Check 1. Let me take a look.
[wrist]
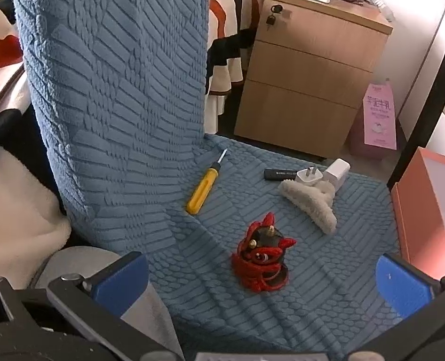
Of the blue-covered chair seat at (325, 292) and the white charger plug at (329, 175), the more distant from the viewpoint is the white charger plug.
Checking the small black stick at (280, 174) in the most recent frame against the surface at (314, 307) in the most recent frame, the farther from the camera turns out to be the small black stick at (280, 174) in the most recent frame.
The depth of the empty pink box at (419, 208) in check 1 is 19.4 in.
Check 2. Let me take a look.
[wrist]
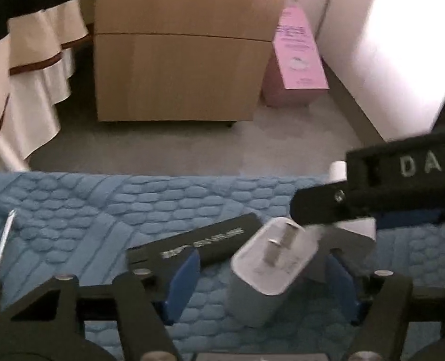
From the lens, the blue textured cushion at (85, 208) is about 8.5 in away.
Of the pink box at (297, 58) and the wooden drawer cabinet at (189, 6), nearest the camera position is the wooden drawer cabinet.
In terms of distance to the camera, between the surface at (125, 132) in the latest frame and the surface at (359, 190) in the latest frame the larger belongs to the surface at (125, 132) in the latest frame.
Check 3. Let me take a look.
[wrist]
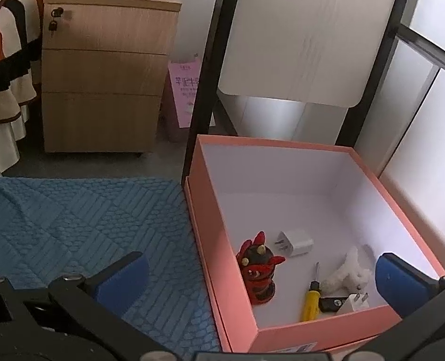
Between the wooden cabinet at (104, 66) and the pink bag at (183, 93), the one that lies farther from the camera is the pink bag.
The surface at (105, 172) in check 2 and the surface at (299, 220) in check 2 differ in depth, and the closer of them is the surface at (299, 220) in check 2.
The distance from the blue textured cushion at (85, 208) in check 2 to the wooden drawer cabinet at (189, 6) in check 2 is 23.4 in.
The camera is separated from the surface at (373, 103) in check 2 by 37.5 in.
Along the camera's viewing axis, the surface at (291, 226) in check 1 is 21.1 in out.
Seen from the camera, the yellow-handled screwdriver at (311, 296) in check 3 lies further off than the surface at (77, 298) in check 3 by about 15.9 in.
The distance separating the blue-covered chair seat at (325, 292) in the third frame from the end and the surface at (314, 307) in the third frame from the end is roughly 1.2 in.
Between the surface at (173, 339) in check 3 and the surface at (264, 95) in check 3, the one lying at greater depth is the surface at (264, 95) in check 3.
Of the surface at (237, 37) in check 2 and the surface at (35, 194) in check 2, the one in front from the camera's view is the surface at (35, 194) in check 2.
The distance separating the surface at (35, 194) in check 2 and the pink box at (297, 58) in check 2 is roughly 37.3 in.
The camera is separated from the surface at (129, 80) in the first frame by 13.4 in.
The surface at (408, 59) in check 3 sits 22.2 in from the camera.
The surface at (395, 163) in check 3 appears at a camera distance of 24.4 in.
